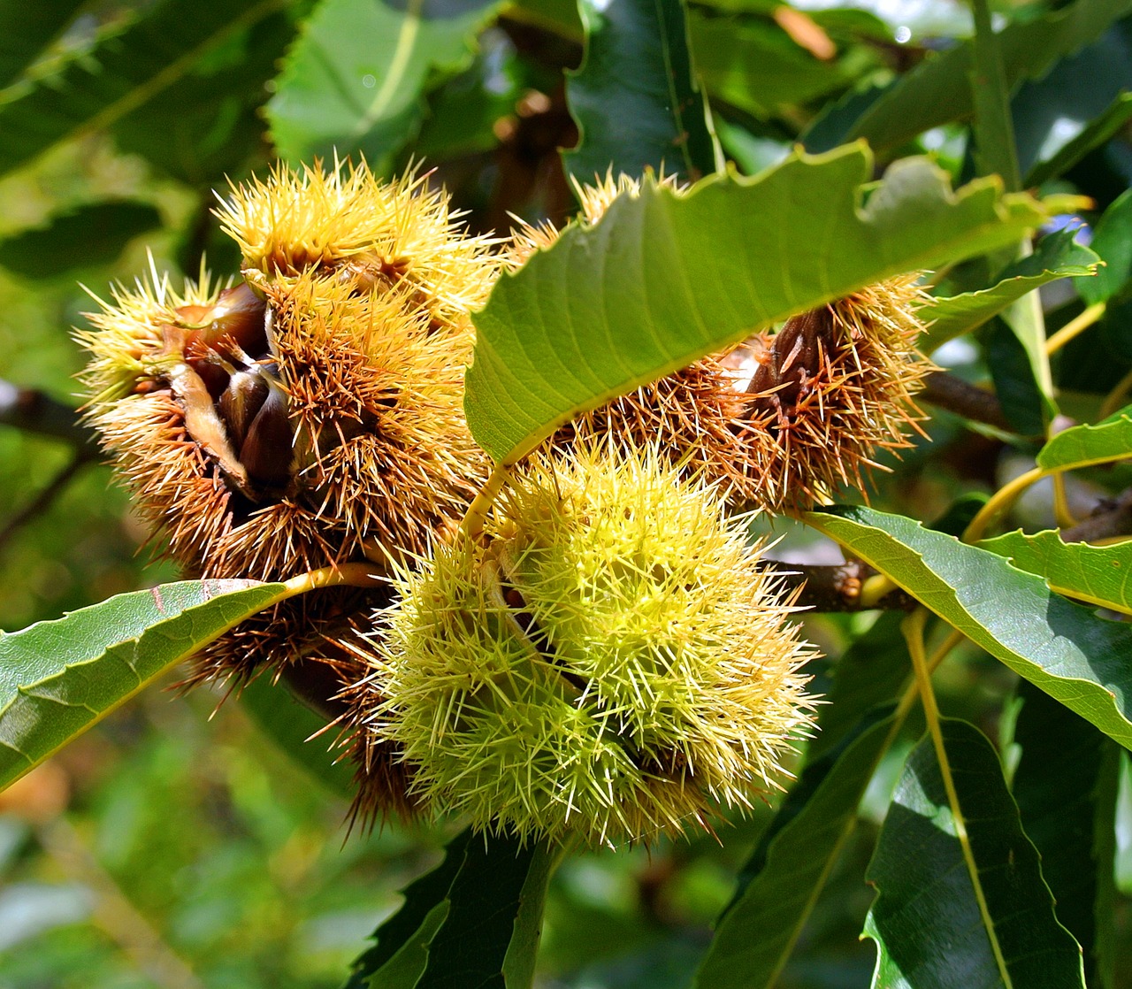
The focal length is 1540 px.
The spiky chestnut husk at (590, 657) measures 6.5cm across.
